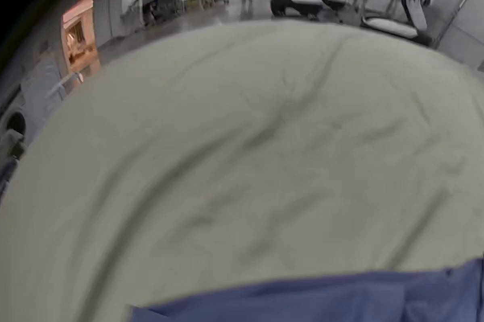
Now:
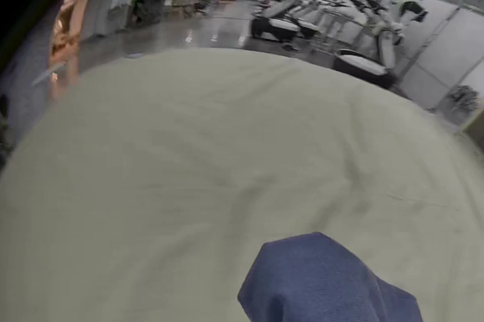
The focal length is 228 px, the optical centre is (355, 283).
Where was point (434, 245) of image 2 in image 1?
[387, 181]
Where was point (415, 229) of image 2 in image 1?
[351, 156]
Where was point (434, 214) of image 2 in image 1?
[408, 141]
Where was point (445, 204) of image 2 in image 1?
[437, 133]
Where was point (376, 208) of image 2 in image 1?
[283, 132]
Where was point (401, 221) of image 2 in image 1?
[325, 146]
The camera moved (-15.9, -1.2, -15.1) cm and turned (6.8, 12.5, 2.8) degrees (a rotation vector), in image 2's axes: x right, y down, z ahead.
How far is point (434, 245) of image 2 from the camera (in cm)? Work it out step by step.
Same point in image 1: (387, 181)
Lens distortion: too large to triangulate
Depth ≈ 37.9 cm
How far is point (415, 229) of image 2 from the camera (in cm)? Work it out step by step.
Same point in image 1: (351, 156)
Lens distortion: too large to triangulate
Depth ≈ 37.0 cm
